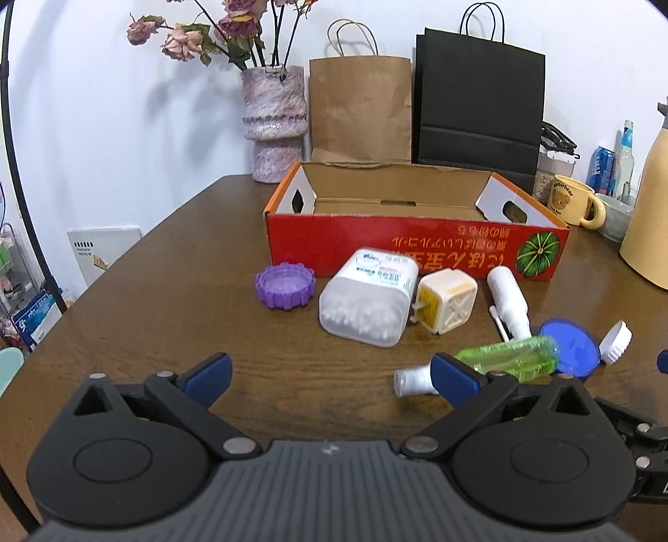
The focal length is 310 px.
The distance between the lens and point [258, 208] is 19.6 in.
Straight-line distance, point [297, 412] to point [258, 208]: 15.1 in.
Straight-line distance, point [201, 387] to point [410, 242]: 9.2 in.
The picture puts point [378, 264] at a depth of 10.2 in.
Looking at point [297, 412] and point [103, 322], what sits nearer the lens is point [297, 412].
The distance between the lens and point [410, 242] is 11.4 in.
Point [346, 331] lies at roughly 9.5 in from the camera.
